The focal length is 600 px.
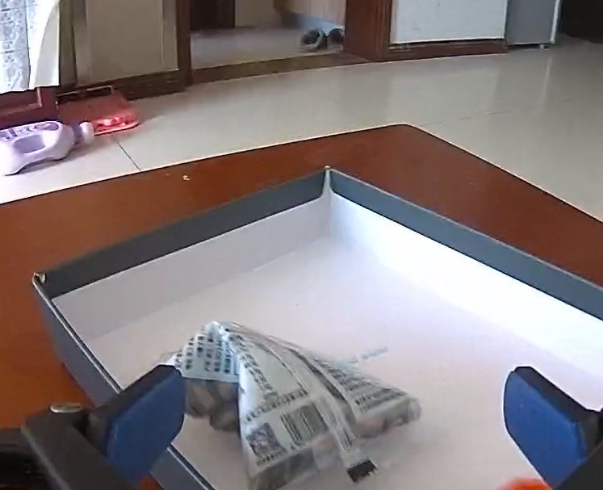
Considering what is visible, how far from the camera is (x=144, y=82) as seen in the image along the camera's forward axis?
7.077 feet

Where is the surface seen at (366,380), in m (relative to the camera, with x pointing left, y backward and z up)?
(-0.022, -0.209, -0.048)

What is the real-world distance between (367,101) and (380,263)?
191.7cm

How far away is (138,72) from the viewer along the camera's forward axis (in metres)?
2.138

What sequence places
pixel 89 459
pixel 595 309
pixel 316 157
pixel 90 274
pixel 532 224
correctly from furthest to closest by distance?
1. pixel 316 157
2. pixel 532 224
3. pixel 90 274
4. pixel 595 309
5. pixel 89 459

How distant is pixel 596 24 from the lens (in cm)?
392.0

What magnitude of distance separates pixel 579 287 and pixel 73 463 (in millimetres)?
213

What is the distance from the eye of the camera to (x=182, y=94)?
86.16 inches

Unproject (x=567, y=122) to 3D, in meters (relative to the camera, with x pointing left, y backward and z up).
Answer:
(-0.978, -2.053, 0.453)

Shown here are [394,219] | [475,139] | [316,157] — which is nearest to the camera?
[394,219]

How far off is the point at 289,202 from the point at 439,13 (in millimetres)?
2784

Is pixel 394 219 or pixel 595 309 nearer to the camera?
pixel 595 309

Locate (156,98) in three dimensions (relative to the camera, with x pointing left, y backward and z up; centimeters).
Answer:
(54.7, -217.7, 54.4)

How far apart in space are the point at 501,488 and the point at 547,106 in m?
2.300

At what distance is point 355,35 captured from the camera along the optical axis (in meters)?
2.789

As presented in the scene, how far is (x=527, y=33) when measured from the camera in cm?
319.3

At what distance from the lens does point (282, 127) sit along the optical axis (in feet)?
6.191

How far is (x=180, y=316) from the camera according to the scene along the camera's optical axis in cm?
27.2

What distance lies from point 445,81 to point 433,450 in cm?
244.3

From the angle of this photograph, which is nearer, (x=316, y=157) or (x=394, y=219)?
(x=394, y=219)

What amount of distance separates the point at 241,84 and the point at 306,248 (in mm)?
2116

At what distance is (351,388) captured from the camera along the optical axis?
0.199m

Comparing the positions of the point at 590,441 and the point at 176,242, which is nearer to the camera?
the point at 590,441
